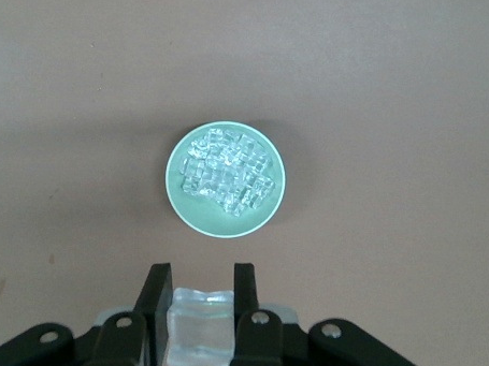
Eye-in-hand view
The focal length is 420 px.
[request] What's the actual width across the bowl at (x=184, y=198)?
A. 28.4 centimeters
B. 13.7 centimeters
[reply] B
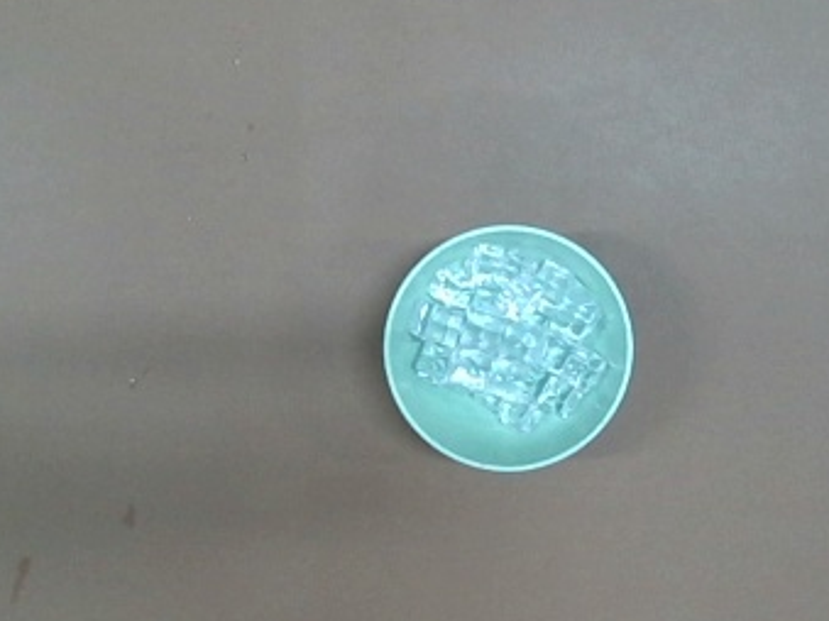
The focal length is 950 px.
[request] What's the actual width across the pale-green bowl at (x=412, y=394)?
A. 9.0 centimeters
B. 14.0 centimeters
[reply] B
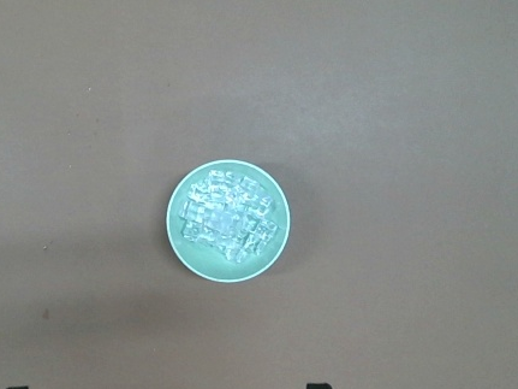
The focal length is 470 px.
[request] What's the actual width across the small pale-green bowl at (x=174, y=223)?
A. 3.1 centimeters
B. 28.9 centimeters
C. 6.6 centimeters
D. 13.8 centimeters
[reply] D
